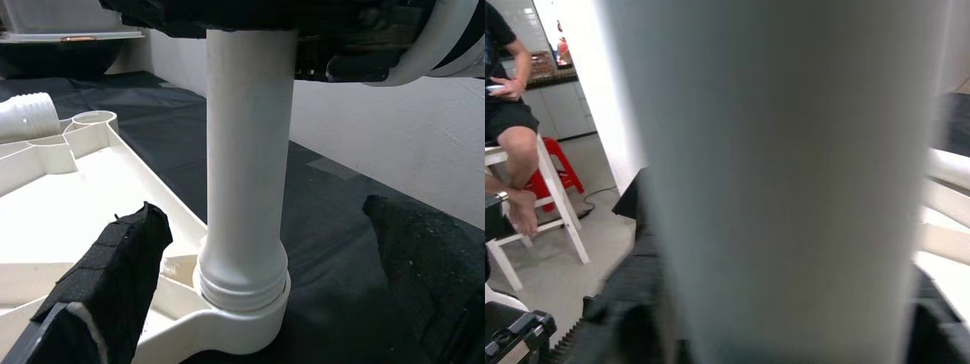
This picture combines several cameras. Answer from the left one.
Question: In terms of distance to the camera, which is greater: the spot at pixel (466, 274) or the corner socket near (243, 310)?
Answer: corner socket near (243, 310)

Question: The spot at pixel (47, 168) is how far from the camera in cm?
Answer: 35.4

Question: Which has more distance from the camera: the spot at pixel (431, 282) or the spot at pixel (265, 49)?
Answer: spot at pixel (265, 49)

